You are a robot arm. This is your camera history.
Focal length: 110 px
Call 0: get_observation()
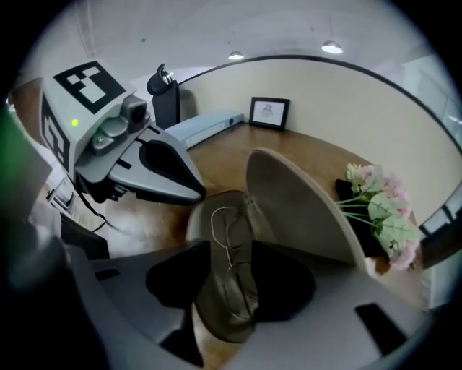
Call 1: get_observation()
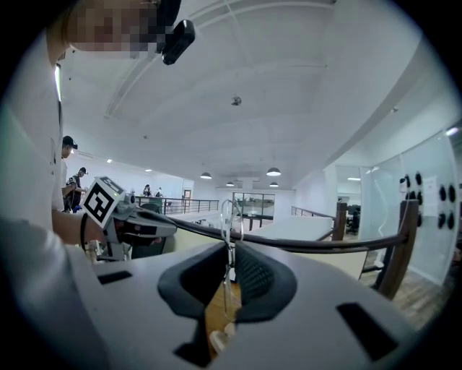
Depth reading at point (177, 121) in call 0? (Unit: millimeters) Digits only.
563
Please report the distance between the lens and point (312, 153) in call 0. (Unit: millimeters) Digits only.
253
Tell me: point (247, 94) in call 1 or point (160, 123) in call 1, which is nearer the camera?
point (247, 94) in call 1
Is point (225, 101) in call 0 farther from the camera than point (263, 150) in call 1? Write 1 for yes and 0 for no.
0
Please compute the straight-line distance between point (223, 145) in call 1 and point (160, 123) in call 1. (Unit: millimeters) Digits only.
2523
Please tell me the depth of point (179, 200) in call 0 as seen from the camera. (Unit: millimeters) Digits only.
118
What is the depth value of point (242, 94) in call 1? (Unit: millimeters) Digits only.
2092
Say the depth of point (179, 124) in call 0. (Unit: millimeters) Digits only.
442
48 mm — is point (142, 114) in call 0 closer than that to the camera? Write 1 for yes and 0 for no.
0
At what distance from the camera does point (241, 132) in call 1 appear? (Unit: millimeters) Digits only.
3564
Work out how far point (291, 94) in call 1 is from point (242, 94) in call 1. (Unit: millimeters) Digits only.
1133
